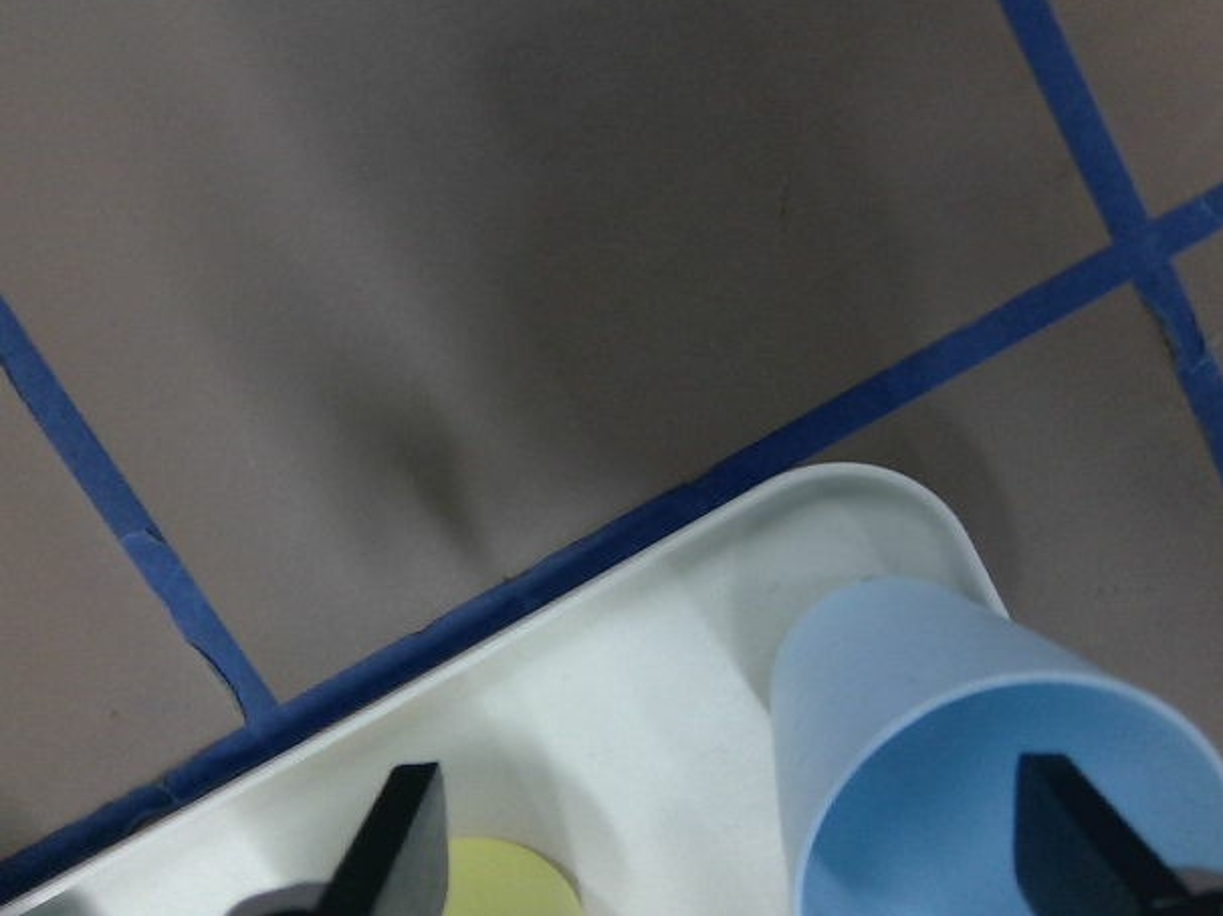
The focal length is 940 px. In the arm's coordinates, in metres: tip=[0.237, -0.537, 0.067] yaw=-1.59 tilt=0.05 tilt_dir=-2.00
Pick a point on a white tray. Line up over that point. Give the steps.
White tray: pixel (666, 644)
Going straight down, the gripper lands at: (689, 636)
Error right in the image ≈ -0.006 m
Error up in the image ≈ -0.002 m
Image right, in the arm's axes = (cos(yaw), sin(yaw)) = (cos(-1.59), sin(-1.59)) = (-0.019, -1.000)
Image up, in the arm's axes = (-sin(yaw), cos(yaw)) = (1.000, -0.019)
Move = error right * image right + error up * image up = -0.006 * (-0.019, -1.000) + (-0.002) * (1.000, -0.019) = (-0.002, 0.006) m
Goal = tip + move = (0.237, -0.537) + (-0.002, 0.006) = (0.235, -0.531) m
Distance to move = sqrt((-0.002)^2 + 0.006^2) = 0.006 m
Already lined up (within 0.02 m)? 0.006 < 0.02, so yes
